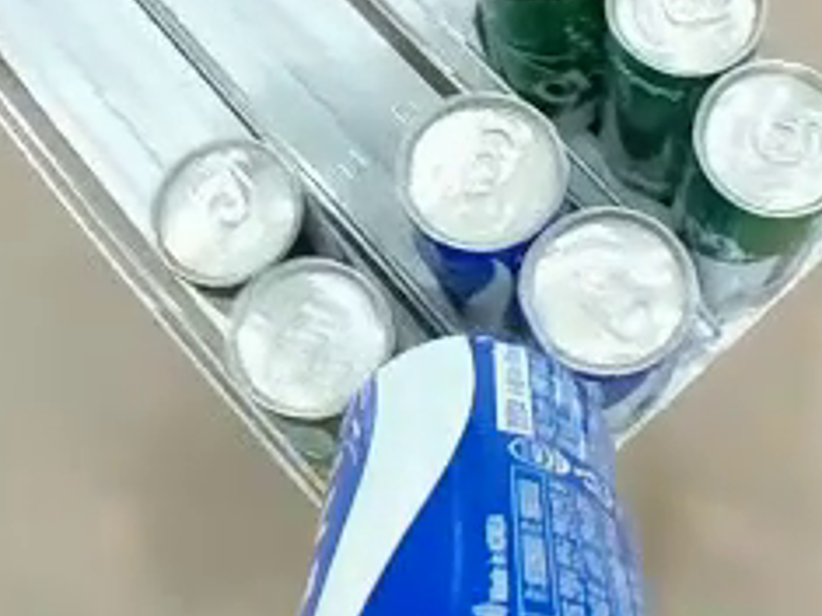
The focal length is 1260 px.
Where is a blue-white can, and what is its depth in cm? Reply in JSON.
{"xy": [480, 159], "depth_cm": 38.5}
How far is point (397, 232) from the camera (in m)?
0.524
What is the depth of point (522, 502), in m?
0.153
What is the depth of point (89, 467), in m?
0.518
